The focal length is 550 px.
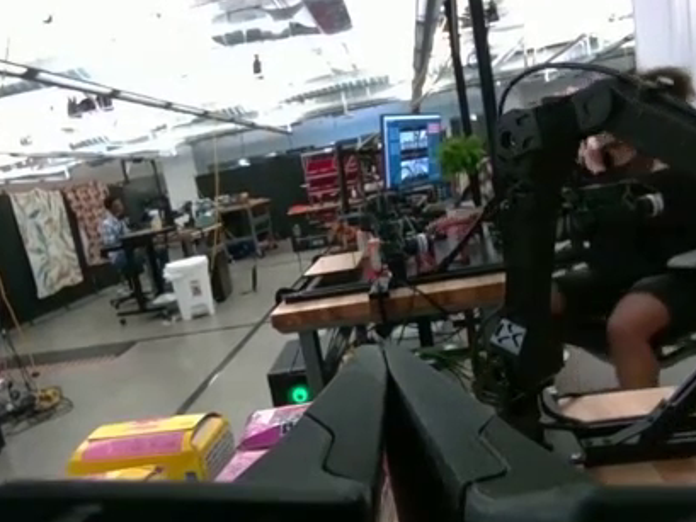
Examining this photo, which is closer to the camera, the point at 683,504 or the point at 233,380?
the point at 683,504

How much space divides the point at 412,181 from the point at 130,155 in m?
3.552

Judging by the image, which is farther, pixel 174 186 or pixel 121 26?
pixel 174 186

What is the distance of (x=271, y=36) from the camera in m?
5.140

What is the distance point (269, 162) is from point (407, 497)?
18.220ft

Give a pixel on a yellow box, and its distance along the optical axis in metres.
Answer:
(148, 448), 0.264 metres

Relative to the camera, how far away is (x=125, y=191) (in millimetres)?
5371

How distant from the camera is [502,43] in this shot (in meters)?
4.997

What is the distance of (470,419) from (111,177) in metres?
5.967

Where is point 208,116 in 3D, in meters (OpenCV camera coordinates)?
(-1.371, -1.416, 5.409)

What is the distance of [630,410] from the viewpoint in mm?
700

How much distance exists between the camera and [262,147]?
5.559 m

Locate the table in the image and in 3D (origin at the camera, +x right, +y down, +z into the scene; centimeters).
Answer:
(683, 402), at (38.2, 16.1, 62.7)

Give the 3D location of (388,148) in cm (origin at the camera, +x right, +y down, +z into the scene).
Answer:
(21.5, -59.7, 296.2)

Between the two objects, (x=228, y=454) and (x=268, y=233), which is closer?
(x=228, y=454)

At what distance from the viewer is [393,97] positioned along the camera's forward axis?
17.418 feet

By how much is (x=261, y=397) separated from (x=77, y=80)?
3631mm

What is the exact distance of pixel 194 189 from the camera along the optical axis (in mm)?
5598

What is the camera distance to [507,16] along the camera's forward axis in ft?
16.129

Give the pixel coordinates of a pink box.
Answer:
(274, 429)
